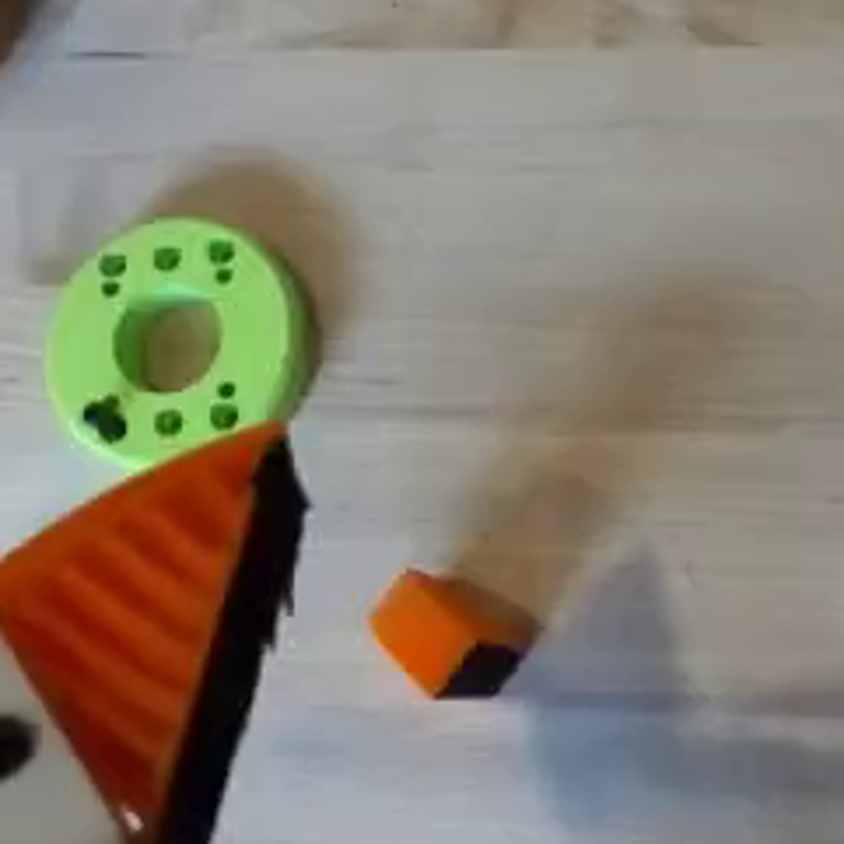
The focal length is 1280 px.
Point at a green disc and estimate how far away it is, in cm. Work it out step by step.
Location: (176, 264)
Endpoints: (48, 380), (295, 291)
Apparent size = sqrt((295 - 48)**2 + (380 - 291)**2) = 263 px
Actual size ~ 9.1 cm
Distance from the camera = focal length * actual size / apparent size = 1280 * 9.1 / 263 = 44.3 cm
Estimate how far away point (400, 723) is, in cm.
41.5
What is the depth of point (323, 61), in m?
0.481
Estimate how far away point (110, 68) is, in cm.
49.5
